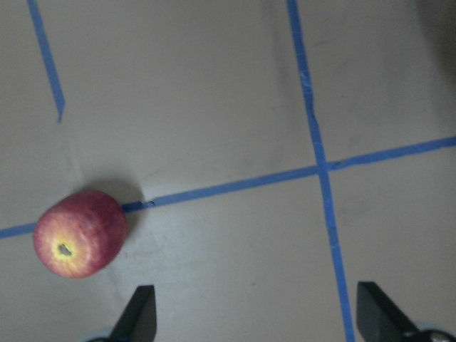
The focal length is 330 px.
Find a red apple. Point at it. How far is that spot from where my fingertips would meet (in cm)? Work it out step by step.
Where the fingertips would meet: at (253, 290), depth ~ 16.0 cm
Red apple: at (80, 234), depth ~ 28.6 cm
Ahead = object depth - fingertip depth = 28.6 - 16.0 = 12.6 cm
Right of the fingertips ~ -14.1 cm
Down from the fingertips ~ -0.3 cm
Straight-line distance = sqrt(ahead**2 + right**2 + down**2) = sqrt(12.6**2 + (-14.1)**2 + (-0.3)**2) = 18.9 cm
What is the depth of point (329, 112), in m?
0.33
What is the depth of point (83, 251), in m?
0.29
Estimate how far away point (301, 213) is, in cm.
34.3
